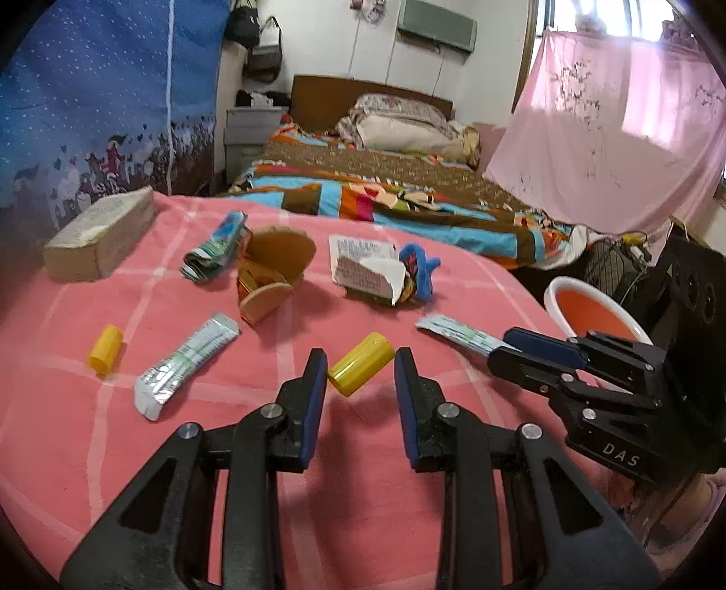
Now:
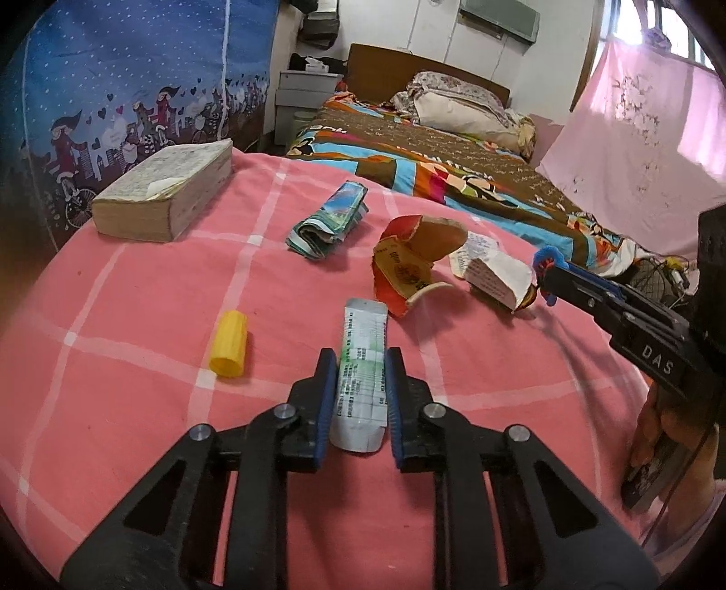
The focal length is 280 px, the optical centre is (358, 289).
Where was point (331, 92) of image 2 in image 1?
[276, 126]
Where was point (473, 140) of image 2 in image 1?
[417, 156]
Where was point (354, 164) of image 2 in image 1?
[281, 194]
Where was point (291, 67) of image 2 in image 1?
[237, 104]
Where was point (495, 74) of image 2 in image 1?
[436, 88]
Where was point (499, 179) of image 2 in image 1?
[441, 191]
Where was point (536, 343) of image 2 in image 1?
[416, 336]
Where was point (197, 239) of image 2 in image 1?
[118, 275]
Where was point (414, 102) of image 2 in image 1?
[357, 127]
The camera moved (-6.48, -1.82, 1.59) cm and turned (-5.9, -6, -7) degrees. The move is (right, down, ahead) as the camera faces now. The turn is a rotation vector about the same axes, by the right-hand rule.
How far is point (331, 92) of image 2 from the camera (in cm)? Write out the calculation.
Match in image 1: (276, 126)
Lens distortion: too large to triangulate
Depth by eye ≈ 159.0 cm
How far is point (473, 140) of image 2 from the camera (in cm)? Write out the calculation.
Match in image 1: (417, 156)
Lens distortion: too large to triangulate
Depth by eye ≈ 151.3 cm
